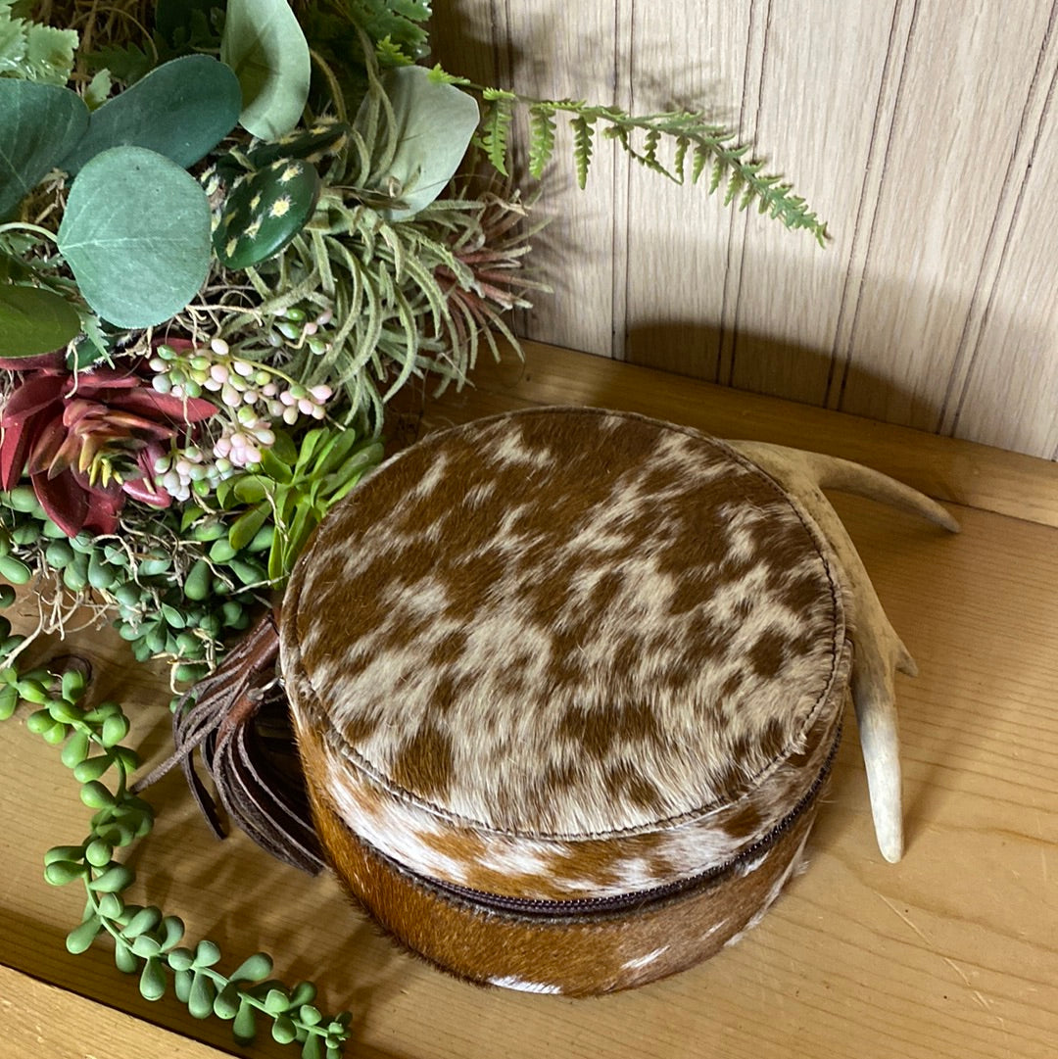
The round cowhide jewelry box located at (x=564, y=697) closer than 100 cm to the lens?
Yes.
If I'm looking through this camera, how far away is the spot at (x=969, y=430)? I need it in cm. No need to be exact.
62
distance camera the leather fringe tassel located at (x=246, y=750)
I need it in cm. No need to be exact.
53
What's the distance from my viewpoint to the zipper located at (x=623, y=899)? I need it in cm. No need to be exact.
47
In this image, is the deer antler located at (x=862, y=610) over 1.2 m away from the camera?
No.
